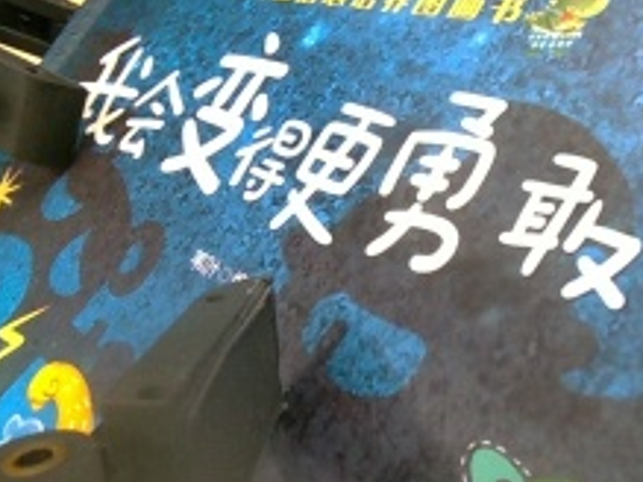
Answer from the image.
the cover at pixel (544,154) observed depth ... 3.4 in
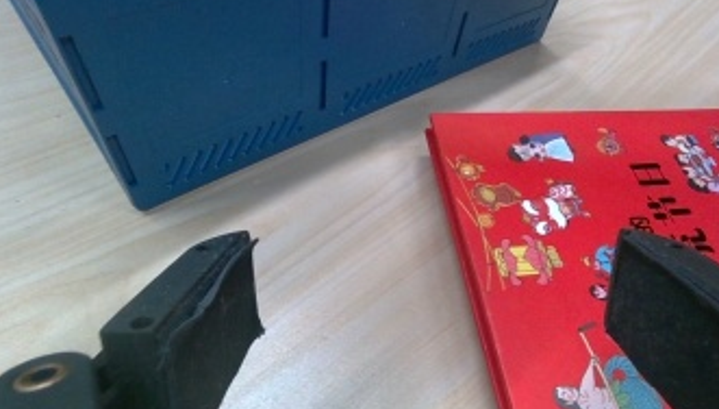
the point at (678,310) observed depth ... 2.9 in
